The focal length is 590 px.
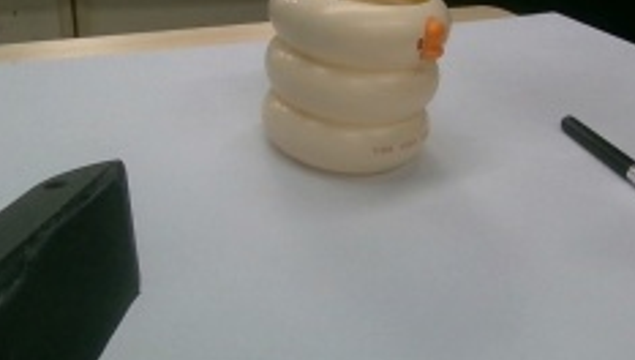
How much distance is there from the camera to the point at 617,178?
368 mm

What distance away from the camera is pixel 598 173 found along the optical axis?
1.215 ft

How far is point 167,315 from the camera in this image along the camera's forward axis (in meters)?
0.241

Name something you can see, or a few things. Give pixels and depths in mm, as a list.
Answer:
- black brush (630, 173): 360 mm
- holder (352, 75): 305 mm

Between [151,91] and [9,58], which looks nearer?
[151,91]

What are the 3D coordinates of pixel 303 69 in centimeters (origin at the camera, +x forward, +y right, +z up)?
(31.3, -0.7, 5.9)

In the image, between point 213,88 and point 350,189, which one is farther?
point 213,88

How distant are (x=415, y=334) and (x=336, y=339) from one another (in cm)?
3.3

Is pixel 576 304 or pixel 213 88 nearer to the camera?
pixel 576 304

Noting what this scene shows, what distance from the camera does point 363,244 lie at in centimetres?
28.8

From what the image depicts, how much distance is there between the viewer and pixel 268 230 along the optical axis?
291mm

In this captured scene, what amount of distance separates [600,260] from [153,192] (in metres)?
0.230

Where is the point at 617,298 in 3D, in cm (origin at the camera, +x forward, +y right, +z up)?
(27.0, 14.0, -5.5)

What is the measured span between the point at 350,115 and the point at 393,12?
0.193 ft

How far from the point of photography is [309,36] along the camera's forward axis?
30.0 cm

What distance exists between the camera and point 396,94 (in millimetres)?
311

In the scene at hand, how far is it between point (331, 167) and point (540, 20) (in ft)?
1.510

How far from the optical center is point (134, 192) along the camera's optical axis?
0.307m
